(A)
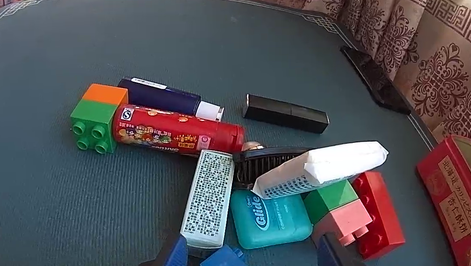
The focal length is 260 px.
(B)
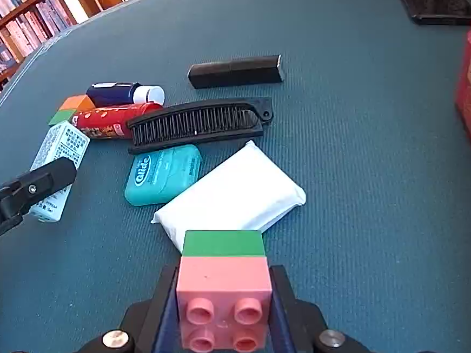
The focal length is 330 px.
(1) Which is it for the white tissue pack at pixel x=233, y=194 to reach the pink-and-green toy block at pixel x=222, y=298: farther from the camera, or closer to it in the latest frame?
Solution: Closer.
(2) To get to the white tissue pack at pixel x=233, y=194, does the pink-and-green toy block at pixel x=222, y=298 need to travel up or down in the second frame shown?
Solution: Up.
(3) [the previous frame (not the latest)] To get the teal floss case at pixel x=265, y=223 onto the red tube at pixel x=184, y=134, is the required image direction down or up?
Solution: Up.
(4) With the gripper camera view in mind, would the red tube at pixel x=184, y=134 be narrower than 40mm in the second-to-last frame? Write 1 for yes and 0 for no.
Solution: 1
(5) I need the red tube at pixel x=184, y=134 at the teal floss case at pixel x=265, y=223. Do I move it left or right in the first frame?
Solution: Right.
